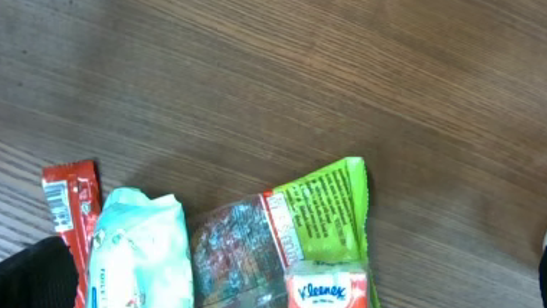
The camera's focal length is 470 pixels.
Between the red stick packet at x=69, y=199 and the green packet at x=324, y=210, which sits farther from the robot's fingertips?
=> red stick packet
Is 8 in forward too short, in the sense that the gripper's fingertips would stop short of the mint-coloured packet at x=138, y=275? True or false?
=> False.
Quick one: is the gripper right or left of the mint-coloured packet at x=138, y=275 in the frame?
=> right
Which vertical direction in the image is the green packet at x=324, y=210 from the mint-coloured packet at x=138, y=275? Answer up or down.
=> up
